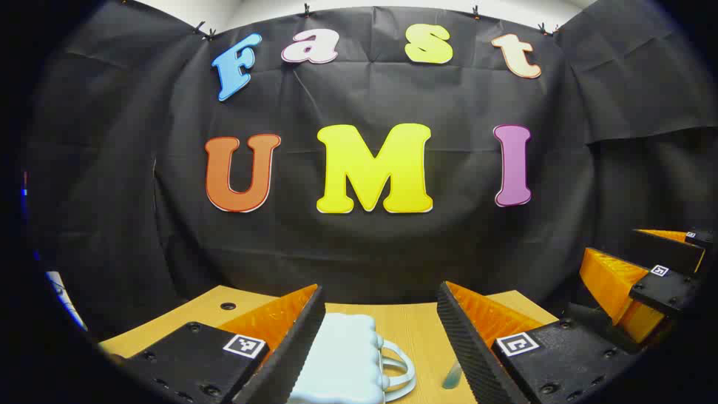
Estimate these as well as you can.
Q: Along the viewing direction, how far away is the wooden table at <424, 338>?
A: approx. 47.6 centimetres
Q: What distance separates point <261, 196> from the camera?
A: approx. 70.1 centimetres
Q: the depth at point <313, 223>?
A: approx. 68.7 centimetres
